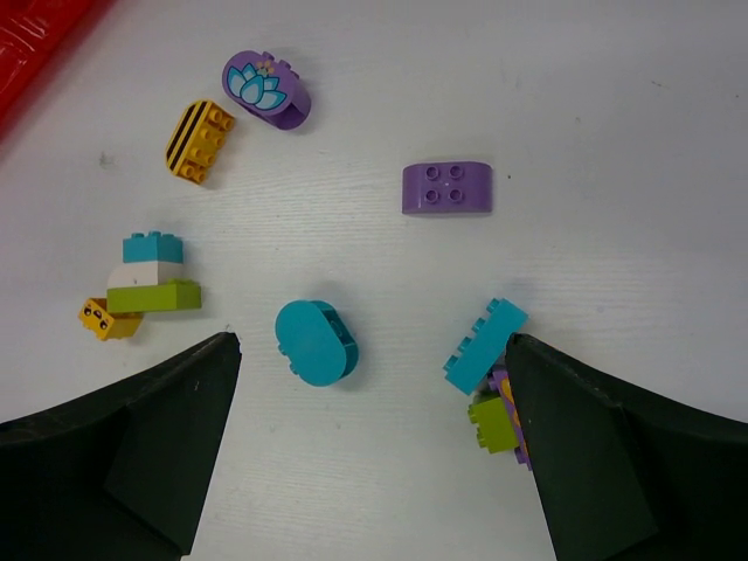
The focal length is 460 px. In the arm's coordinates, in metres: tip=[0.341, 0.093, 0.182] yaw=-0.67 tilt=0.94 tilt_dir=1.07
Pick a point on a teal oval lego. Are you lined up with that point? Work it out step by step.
Teal oval lego: at (316, 339)
Going straight down, the gripper lands at: (433, 323)
Error right in the picture ≈ -0.077 m
Error up in the picture ≈ -0.010 m
Picture right, in the arm's axes = (cos(yaw), sin(yaw)) = (cos(-0.67), sin(-0.67)) = (0.784, -0.621)
Picture up, in the arm's axes = (-sin(yaw), cos(yaw)) = (0.621, 0.784)
Move = error right · picture right + error up · picture up = -0.077 · (0.784, -0.621) + (-0.010) · (0.621, 0.784) = (-0.067, 0.040) m
Target = tip + move = (0.341, 0.093) + (-0.067, 0.040) = (0.274, 0.133) m
Length of the move = √((-0.067)² + 0.040²) = 0.078 m
Lined up (within 0.02 m)? 0.078 ≥ 0.02, so no
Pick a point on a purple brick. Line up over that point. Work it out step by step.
Purple brick: at (437, 187)
Going straight down, the gripper lands at: (433, 323)
Error right in the picture ≈ 0.006 m
Error up in the picture ≈ 0.093 m
Picture right, in the arm's axes = (cos(yaw), sin(yaw)) = (cos(-0.67), sin(-0.67)) = (0.784, -0.621)
Picture up, in the arm's axes = (-sin(yaw), cos(yaw)) = (0.621, 0.784)
Move = error right · picture right + error up · picture up = 0.006 · (0.784, -0.621) + 0.093 · (0.621, 0.784) = (0.062, 0.069) m
Target = tip + move = (0.341, 0.093) + (0.062, 0.069) = (0.403, 0.162) m
Length of the move = √(0.062² + 0.069²) = 0.093 m
Already lined up (within 0.02 m)? 0.093 ≥ 0.02, so no
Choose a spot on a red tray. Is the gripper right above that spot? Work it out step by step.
Red tray: at (35, 26)
Going straight down, the gripper lands at: (433, 323)
Error right in the picture ≈ -0.321 m
Error up in the picture ≈ 0.247 m
Picture right, in the arm's axes = (cos(yaw), sin(yaw)) = (cos(-0.67), sin(-0.67)) = (0.784, -0.621)
Picture up, in the arm's axes = (-sin(yaw), cos(yaw)) = (0.621, 0.784)
Move = error right · picture right + error up · picture up = -0.321 · (0.784, -0.621) + 0.247 · (0.621, 0.784) = (-0.098, 0.393) m
Target = tip + move = (0.341, 0.093) + (-0.098, 0.393) = (0.243, 0.486) m
Length of the move = √((-0.098)² + 0.393²) = 0.405 m
Lined up (within 0.02 m)? 0.405 ≥ 0.02, so no
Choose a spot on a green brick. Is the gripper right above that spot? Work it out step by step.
Green brick: at (178, 295)
Going straight down, the gripper lands at: (433, 323)
Error right in the picture ≈ -0.187 m
Error up in the picture ≈ 0.022 m
Picture right, in the arm's axes = (cos(yaw), sin(yaw)) = (cos(-0.67), sin(-0.67)) = (0.784, -0.621)
Picture up, in the arm's axes = (-sin(yaw), cos(yaw)) = (0.621, 0.784)
Move = error right · picture right + error up · picture up = -0.187 · (0.784, -0.621) + 0.022 · (0.621, 0.784) = (-0.133, 0.133) m
Target = tip + move = (0.341, 0.093) + (-0.133, 0.133) = (0.208, 0.226) m
Length of the move = √((-0.133)² + 0.133²) = 0.188 m
Lined up (within 0.02 m)? 0.188 ≥ 0.02, so no
